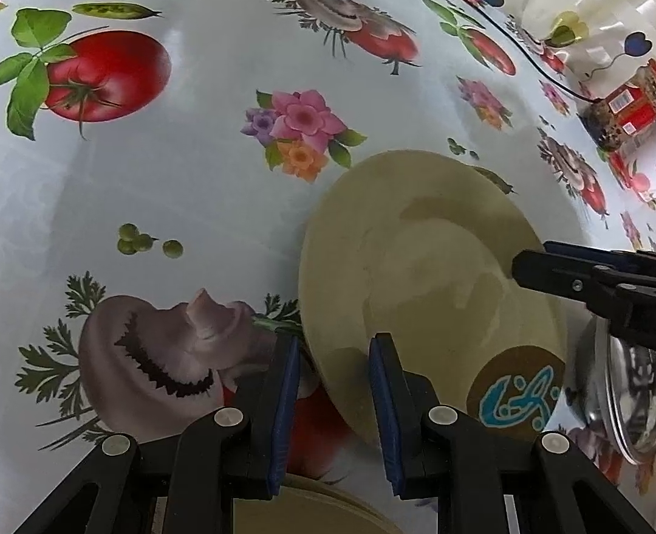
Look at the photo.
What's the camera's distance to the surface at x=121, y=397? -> 105 millimetres or so.
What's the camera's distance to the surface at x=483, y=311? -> 166 millimetres or so.
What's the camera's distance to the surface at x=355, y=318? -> 134 millimetres or so.
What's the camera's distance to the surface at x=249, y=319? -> 132 millimetres or so.
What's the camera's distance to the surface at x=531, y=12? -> 358 millimetres or so.
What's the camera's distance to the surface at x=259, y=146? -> 157 millimetres or so.
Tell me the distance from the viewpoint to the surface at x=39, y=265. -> Its depth is about 105 millimetres.
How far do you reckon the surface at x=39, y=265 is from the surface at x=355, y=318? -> About 119 millimetres.
